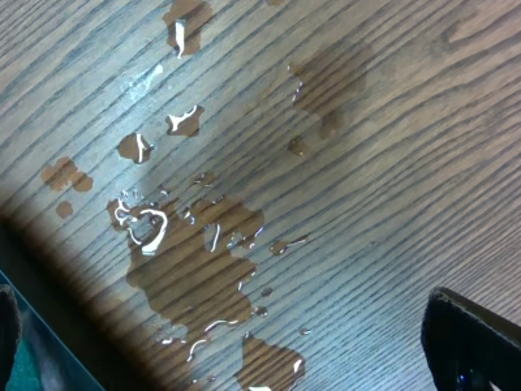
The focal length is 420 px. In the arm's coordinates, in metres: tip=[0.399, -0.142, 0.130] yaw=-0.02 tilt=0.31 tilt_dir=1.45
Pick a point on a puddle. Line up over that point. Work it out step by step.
Puddle: at (59, 175)
Spot straight below the gripper: (212, 190)
Offset right in the image ≈ -0.083 m
Offset up in the image ≈ 0.007 m
Image right, in the arm's axes = (cos(yaw), sin(yaw)) = (cos(-0.02), sin(-0.02)) = (1.000, -0.020)
Image up, in the arm's axes = (-sin(yaw), cos(yaw)) = (0.020, 1.000)
Move = offset right × image right + offset up × image up = -0.083 × (1.000, -0.020) + 0.007 × (0.020, 1.000) = (-0.083, 0.009) m
New position = tip + move = (0.399, -0.142) + (-0.083, 0.009) = (0.316, -0.133) m
Length of the move = √((-0.083)² + 0.009²) = 0.083 m
Already lined up (within 0.02 m)? 0.083 ≥ 0.02, so no
